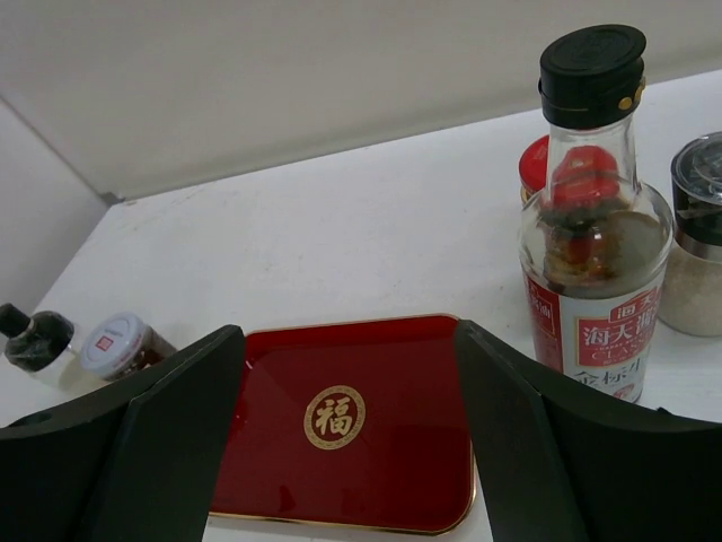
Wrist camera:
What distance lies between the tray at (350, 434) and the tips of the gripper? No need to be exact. 23 cm.
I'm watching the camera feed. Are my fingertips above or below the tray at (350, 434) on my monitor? Above.
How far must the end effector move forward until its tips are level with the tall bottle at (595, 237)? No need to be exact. 5 cm.
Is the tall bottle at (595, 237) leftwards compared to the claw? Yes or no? No.
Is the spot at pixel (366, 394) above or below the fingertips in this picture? Below.
